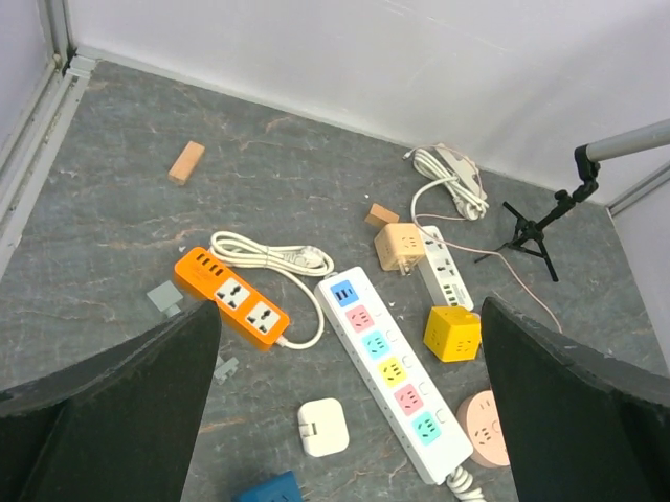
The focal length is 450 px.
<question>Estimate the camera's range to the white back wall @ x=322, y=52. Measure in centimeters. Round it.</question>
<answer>75 centimeters</answer>
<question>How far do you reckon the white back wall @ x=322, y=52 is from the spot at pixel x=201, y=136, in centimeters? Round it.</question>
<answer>24 centimeters</answer>
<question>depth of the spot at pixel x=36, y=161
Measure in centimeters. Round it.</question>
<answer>62 centimeters</answer>
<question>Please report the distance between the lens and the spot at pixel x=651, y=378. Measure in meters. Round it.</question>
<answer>0.08 meters</answer>
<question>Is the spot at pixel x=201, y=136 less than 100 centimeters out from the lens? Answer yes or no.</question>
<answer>Yes</answer>
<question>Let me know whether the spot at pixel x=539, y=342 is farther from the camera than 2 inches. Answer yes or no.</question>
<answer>Yes</answer>
